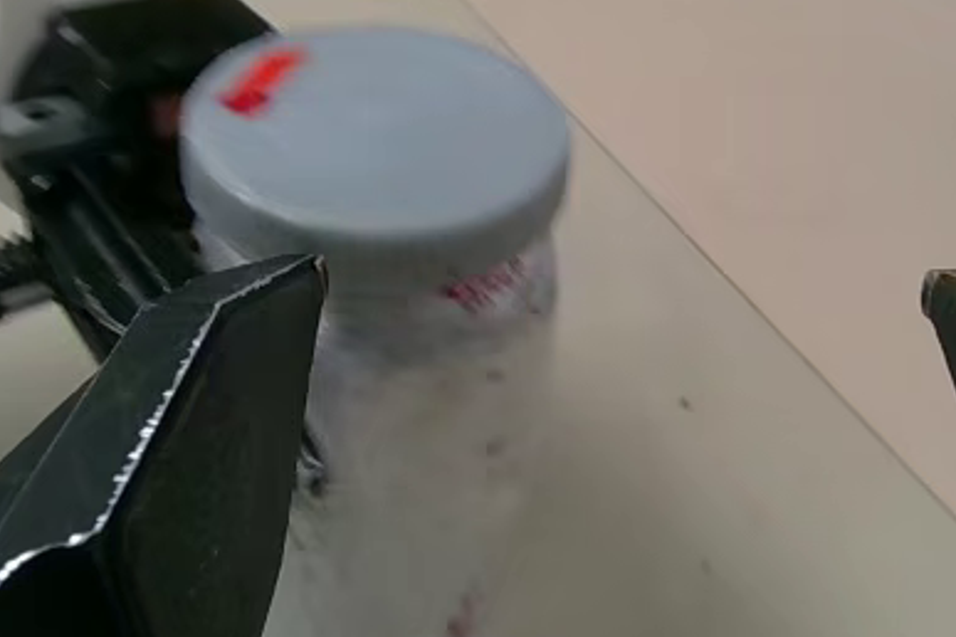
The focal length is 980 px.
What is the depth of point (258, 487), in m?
0.081
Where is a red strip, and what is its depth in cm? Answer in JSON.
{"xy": [255, 85], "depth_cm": 13.3}
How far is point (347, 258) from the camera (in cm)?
11.5
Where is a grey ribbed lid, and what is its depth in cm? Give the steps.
Position in the image: (394, 151)
Endpoints: (184, 158), (566, 158)
Size in pixels = 566 - 184 = 382 px
Real size: about 4.9 cm
Depth = focal length * real size / size in pixels = 980 * 4.9 / 382 = 12.6 cm
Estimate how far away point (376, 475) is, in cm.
13.9
